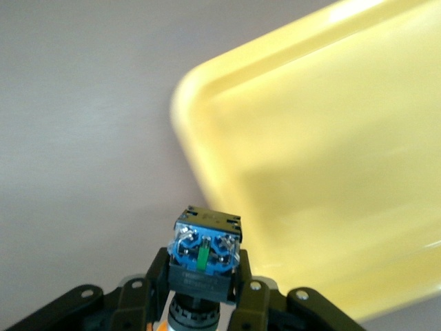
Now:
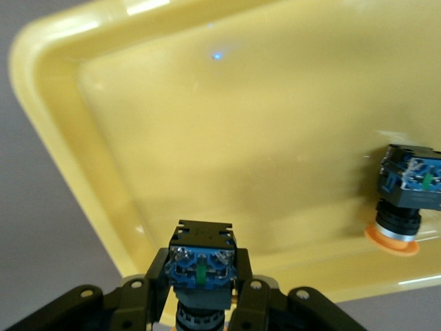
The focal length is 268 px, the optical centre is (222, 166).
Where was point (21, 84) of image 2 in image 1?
[180, 113]
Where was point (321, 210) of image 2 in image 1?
[416, 197]
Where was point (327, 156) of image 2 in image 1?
[414, 146]
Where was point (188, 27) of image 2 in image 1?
[295, 58]
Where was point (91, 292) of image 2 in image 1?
on the gripper
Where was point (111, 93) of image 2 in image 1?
[234, 117]
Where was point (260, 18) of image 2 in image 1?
[348, 45]
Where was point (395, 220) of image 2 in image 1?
out of view
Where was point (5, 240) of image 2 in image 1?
[130, 266]
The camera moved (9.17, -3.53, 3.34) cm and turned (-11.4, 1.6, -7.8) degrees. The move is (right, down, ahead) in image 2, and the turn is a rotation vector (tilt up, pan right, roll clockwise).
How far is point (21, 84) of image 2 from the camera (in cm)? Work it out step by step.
Match in image 1: (180, 113)
Lens distortion: small
With the camera's turn undone = (180, 113) rotated by (11.4, -1.6, 7.8) degrees = (181, 48)
Disparity in x = 181 - 21 = 160 px
Pixels from centre = 181 - 222 = -41 px
Depth = (focal length × move right - pixels from centre × move ahead) / disparity = (268 × 9.17 - (-41) × 3.34) / 160 = (2457.56 - (-136.94)) / 160 = 2594.5 / 160 = 16.2 cm
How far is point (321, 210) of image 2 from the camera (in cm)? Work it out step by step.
Match in image 1: (416, 197)
Lens distortion: small
With the camera's turn undone = (416, 197) rotated by (11.4, -1.6, 7.8) degrees = (400, 168)
Disparity in x = 400 - 321 = 79 px
Pixels from centre = 400 - 222 = 178 px
Depth = (focal length × move right - pixels from centre × move ahead) / disparity = (268 × 9.17 - 178 × 3.34) / 79 = (2457.56 - 594.52) / 79 = 1863.04 / 79 = 23.6 cm
